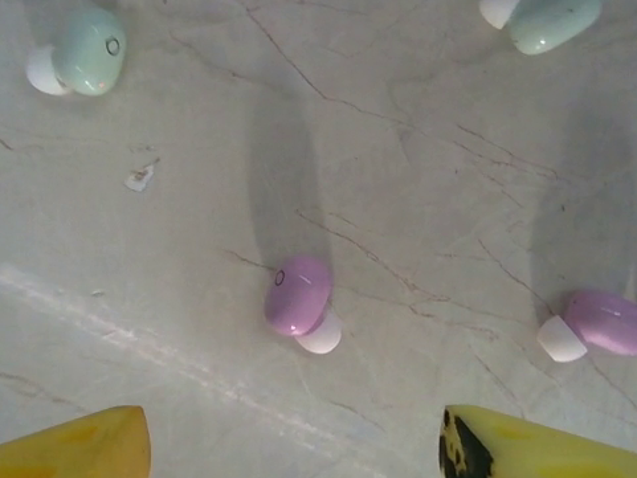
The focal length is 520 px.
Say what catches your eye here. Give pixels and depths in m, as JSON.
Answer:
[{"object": "purple earbud", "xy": [298, 295], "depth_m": 0.134}]

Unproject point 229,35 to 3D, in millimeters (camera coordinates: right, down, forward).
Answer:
(-24, -54, 137)

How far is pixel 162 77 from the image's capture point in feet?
0.450

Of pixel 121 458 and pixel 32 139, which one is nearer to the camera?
pixel 121 458

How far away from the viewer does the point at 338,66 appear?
139 millimetres

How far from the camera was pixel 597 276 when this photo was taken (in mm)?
149

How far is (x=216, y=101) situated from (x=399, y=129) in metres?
0.050

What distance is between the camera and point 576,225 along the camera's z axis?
147mm

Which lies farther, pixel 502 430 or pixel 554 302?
pixel 554 302

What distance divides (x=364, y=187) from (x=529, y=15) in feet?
0.188

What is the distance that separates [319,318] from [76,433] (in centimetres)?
7.1

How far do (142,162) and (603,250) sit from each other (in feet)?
0.424

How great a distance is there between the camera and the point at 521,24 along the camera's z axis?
0.130 metres

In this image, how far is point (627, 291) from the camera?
5.89 inches

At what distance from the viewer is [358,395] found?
0.494ft

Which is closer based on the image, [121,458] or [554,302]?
[121,458]

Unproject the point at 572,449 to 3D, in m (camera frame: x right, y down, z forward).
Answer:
(0.035, 0.029, 0.074)

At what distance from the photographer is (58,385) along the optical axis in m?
0.147
